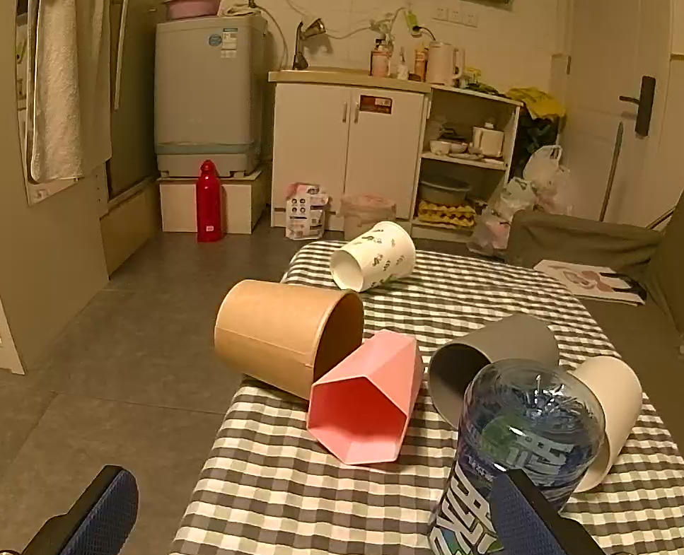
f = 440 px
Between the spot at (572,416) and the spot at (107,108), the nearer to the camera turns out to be the spot at (572,416).
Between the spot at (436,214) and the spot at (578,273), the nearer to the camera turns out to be the spot at (578,273).
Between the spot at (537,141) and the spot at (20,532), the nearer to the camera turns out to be the spot at (20,532).
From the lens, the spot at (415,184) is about 2.10 meters away.
